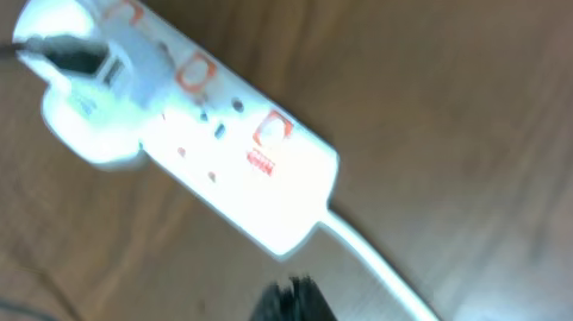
Seen from the camera, the spot at (x=269, y=79) lies at a depth of 23.4 cm.
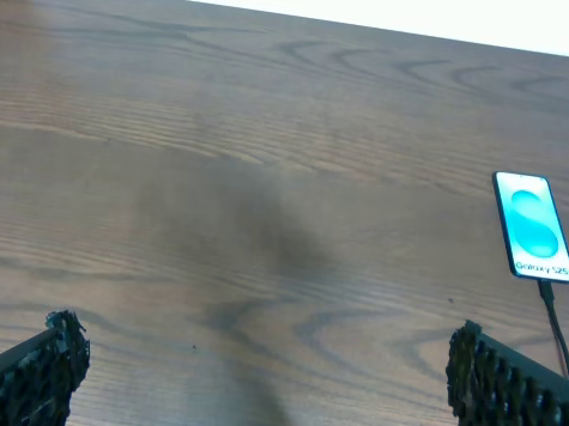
Seen from the camera, the spot at (x=392, y=229) lies at a depth of 49.8 cm.
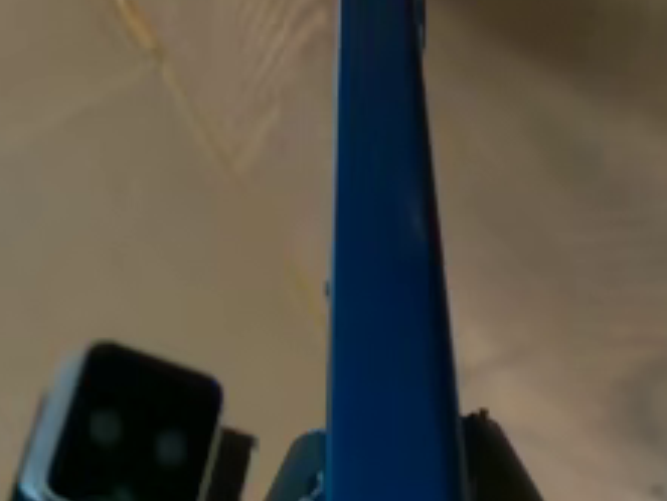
Seen from the camera, the spot at (x=590, y=86) lies at a depth of 28.3 cm.
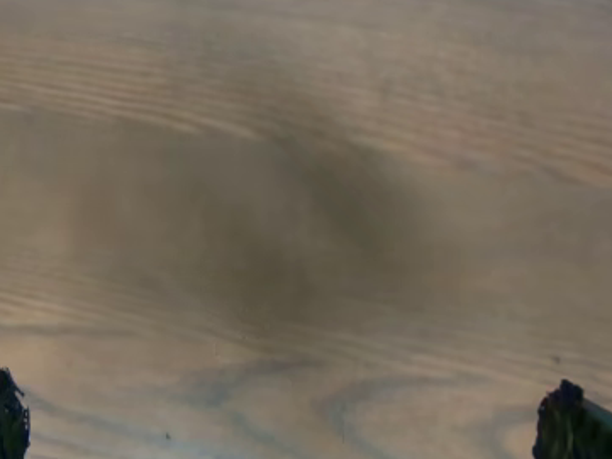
Seen from the camera, the spot at (x=512, y=21) lies at a depth of 55.2 cm.
